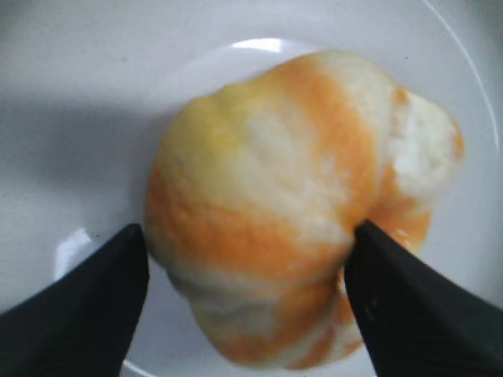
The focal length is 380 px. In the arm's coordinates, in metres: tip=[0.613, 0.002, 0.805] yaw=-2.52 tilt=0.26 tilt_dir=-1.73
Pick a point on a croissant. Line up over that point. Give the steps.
Croissant: pixel (283, 196)
Going straight down, the gripper lands at: (249, 255)
Gap right in the picture: about 0.004 m
Gap up in the picture: about 0.025 m
Picture right, in the arm's axes = (cos(yaw), sin(yaw)) = (cos(-2.52), sin(-2.52)) = (-0.813, -0.582)
Picture up, in the arm's axes = (-sin(yaw), cos(yaw)) = (0.582, -0.813)
Move = gap right * picture right + gap up * picture up = 0.004 * (-0.813, -0.582) + 0.025 * (0.582, -0.813) = (0.011, -0.023) m
Target = tip + move = (0.613, 0.002) + (0.011, -0.023) = (0.624, -0.021) m
Distance to move = sqrt(0.011^2 + (-0.023)^2) = 0.025 m
Lined up already (within 0.02 m)? 0.025 >= 0.02, so no
